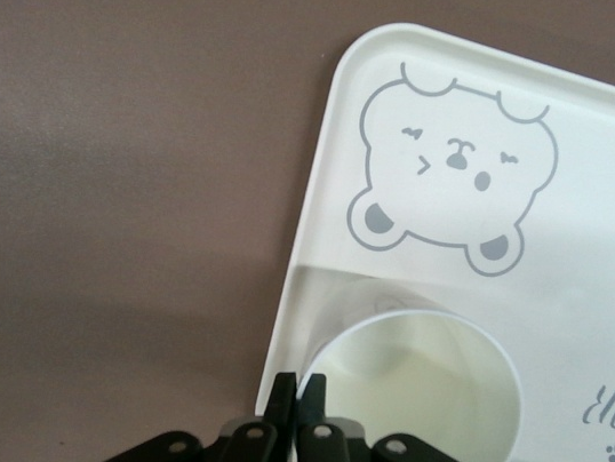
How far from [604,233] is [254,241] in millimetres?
182

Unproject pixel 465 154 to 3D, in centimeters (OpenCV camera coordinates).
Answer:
(7.8, -3.7, 21.5)

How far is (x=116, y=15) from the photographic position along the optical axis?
20.2 centimetres

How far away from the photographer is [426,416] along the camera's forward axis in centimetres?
18.9

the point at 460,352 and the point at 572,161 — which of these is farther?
the point at 572,161

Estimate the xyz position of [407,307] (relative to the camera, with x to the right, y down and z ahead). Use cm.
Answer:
(3.9, 2.9, 16.9)

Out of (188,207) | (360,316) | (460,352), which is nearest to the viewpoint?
(360,316)

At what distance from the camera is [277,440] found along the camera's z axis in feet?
0.383

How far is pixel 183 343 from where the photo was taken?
21.6 cm

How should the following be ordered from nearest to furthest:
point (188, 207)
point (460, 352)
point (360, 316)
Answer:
point (360, 316), point (460, 352), point (188, 207)

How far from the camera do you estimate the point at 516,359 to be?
230 mm

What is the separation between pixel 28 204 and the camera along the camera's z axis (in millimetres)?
207

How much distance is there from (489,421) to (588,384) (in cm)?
11.3

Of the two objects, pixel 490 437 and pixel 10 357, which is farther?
pixel 10 357

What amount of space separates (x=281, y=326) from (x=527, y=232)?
0.439 feet

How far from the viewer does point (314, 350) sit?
0.546 ft

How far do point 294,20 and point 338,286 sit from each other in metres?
0.125

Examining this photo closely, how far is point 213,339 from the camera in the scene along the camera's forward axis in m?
0.217

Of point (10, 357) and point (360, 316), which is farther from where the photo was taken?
point (10, 357)

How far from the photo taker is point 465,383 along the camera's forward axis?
7.17 inches

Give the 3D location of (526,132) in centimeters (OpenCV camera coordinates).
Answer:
(10.9, -4.9, 21.7)

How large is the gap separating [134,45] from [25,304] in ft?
0.426

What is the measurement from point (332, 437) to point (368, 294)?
9.6cm
